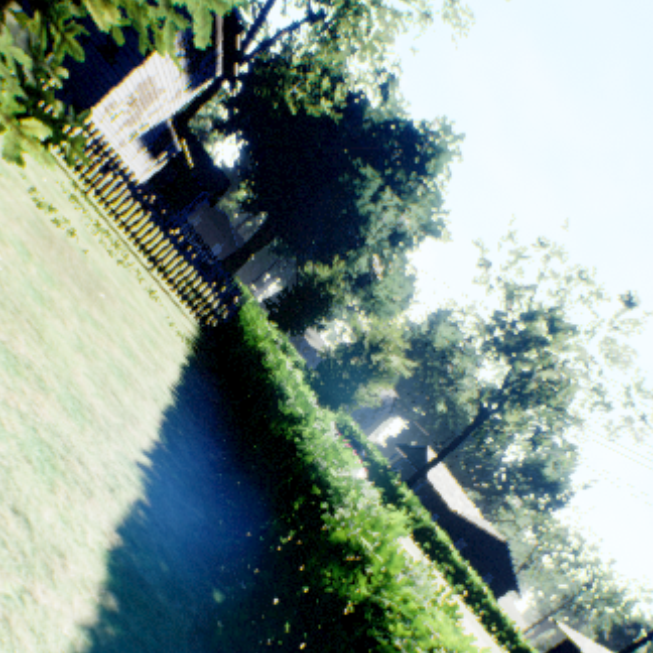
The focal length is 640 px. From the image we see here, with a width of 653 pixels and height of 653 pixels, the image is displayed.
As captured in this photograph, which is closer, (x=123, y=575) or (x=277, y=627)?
(x=277, y=627)

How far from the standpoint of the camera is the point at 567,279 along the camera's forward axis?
47.6m

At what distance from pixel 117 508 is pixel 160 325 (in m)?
10.3

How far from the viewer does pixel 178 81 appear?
31030 mm

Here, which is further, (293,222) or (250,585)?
(293,222)

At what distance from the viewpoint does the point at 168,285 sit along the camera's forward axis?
2248cm

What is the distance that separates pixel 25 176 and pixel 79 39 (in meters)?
14.2

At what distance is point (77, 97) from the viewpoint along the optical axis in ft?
82.8

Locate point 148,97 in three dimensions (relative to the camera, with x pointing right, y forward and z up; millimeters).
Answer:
(-7839, 29489, 9580)

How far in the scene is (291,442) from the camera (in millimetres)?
8139

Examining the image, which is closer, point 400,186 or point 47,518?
point 47,518

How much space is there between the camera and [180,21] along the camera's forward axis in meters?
6.28

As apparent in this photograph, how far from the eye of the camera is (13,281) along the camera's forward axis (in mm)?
7720

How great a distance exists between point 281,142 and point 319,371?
41.3 meters

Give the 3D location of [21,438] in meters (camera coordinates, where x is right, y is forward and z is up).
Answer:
(-2.43, 4.86, -0.89)

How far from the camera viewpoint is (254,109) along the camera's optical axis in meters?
61.6

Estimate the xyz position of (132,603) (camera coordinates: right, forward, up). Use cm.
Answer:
(-146, 444, -207)

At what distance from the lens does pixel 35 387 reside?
231 inches

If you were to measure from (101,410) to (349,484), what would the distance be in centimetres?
302

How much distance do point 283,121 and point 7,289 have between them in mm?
54119

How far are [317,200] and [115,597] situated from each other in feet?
193

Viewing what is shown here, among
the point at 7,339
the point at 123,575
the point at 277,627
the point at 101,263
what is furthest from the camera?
the point at 101,263

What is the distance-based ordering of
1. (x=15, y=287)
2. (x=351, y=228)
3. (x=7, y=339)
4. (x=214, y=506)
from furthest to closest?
1. (x=351, y=228)
2. (x=214, y=506)
3. (x=15, y=287)
4. (x=7, y=339)
